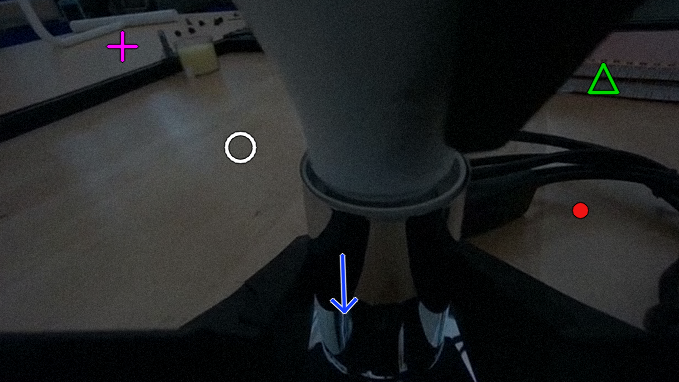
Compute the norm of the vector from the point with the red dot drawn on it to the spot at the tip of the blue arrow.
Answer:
Around 15.0 cm.
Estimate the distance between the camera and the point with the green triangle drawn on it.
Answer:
Looks like 28.1 cm.
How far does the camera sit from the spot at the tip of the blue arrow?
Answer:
Depth: 9.4 cm.
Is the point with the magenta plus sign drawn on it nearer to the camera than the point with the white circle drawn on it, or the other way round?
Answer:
The point with the white circle drawn on it is nearer.
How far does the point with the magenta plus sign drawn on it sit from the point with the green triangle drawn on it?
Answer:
Estimated: 81.9 cm.
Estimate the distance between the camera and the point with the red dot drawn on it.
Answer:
Close to 17.9 cm.
